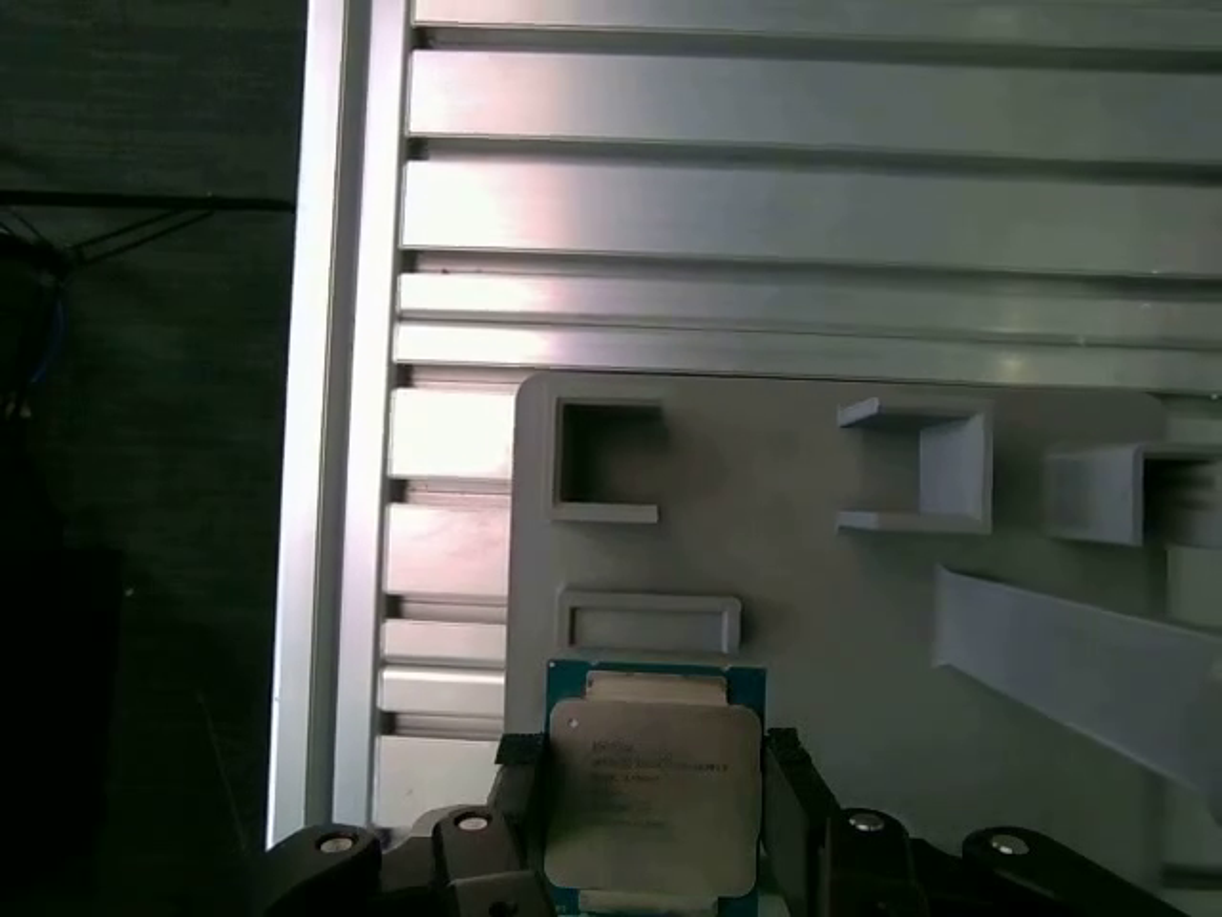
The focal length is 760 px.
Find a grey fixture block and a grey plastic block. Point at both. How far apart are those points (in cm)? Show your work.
Grey fixture block: at (642, 621), depth: about 24.2 cm
Grey plastic block: at (1131, 495), depth: about 21.0 cm
Offset in the image plane: about 14.2 cm
Depth offset = 24.2 - 21.0 = 3.2 cm
Distance = sqrt(offset in the image plane^2 + depth offset^2) = sqrt(14.2^2 + 3.2^2) = 14.6 cm
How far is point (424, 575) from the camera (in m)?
0.260
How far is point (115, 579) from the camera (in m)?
1.108
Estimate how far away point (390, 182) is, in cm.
26.3
